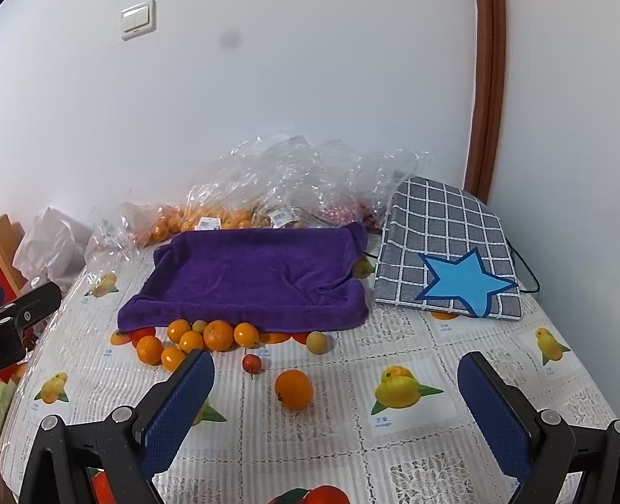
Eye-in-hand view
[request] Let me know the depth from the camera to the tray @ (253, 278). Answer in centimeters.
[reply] It's roughly 48.1 centimeters from the lens.
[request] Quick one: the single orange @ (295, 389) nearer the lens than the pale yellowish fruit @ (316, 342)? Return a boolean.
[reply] True
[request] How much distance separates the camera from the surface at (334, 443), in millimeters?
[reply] Approximately 253 millimeters.
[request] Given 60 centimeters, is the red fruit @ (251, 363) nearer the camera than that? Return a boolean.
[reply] True
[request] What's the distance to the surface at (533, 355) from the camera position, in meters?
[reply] Close to 0.303 meters.
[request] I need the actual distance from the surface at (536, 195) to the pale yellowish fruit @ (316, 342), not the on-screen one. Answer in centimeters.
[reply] Estimated: 53.4 centimeters.
